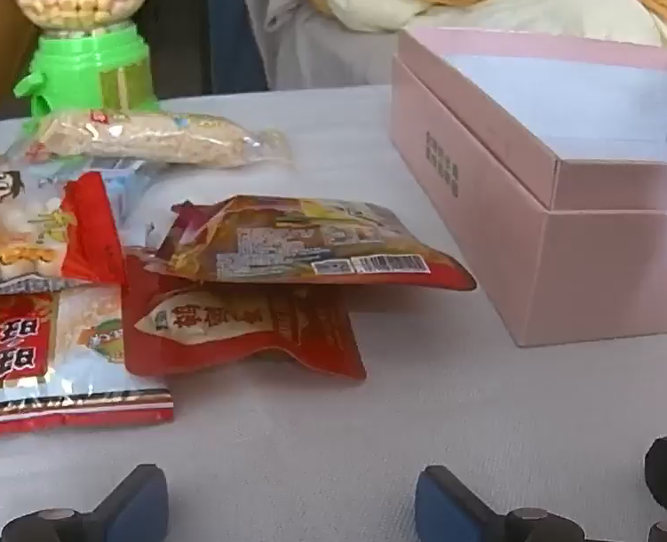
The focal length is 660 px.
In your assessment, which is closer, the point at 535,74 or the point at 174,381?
the point at 174,381

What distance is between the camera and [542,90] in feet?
1.219

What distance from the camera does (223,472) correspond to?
16.5 centimetres

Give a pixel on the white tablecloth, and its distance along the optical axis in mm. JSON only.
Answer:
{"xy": [288, 433], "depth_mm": 179}

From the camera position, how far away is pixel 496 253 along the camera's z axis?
0.233m

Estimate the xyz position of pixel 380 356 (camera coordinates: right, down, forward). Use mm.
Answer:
(15, 27, 210)

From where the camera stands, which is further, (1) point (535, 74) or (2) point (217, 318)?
(1) point (535, 74)

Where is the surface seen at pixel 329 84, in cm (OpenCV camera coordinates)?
(-0.5, -31.1, 108.4)

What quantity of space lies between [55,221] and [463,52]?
0.243 meters

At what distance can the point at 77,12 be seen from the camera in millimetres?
341

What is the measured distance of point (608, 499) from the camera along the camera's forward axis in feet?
0.522

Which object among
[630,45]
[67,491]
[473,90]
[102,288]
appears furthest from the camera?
[630,45]

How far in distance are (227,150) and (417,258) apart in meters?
0.154

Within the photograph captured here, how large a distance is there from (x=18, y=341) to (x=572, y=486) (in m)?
0.163

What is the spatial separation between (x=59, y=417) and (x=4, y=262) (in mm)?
54

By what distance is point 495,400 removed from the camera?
19.4 centimetres

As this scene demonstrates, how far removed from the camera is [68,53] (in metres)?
0.355

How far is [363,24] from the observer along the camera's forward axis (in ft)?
3.420
